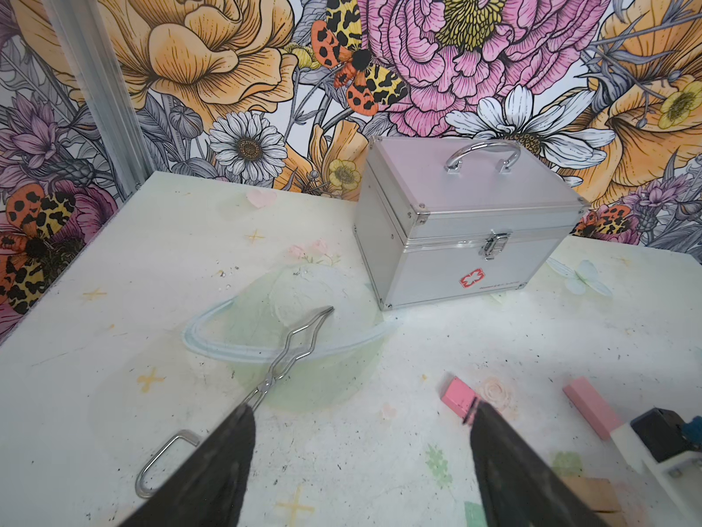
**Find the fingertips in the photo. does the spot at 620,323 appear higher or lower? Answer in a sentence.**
In the photo, the spot at 620,323 appears higher than the fingertips.

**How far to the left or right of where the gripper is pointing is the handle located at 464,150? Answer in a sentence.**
Seen from the wrist camera, the handle located at 464,150 is offset from the fingertips by 12.1cm to the right.

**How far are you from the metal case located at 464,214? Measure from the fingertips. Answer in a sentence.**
From the end effector fingertips to the metal case it is 26.2cm.

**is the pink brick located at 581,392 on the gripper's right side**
yes

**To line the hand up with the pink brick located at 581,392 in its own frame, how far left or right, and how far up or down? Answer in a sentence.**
The alignment correction needed for the pink brick located at 581,392 in the end effector's frame is 26.8cm to the right and 21.6cm down.

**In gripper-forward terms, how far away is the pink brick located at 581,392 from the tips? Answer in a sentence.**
The pink brick located at 581,392 lies ahead of the gripper tips, along the gripper axis, by 18.7cm.

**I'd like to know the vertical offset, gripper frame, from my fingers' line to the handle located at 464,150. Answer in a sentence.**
In the gripper's frame, the handle located at 464,150 sits relative to its pointing line, up or down, at 3.3cm up.

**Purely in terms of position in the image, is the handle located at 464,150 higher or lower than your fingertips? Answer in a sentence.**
In the image, the handle located at 464,150 appears higher than the fingertips.

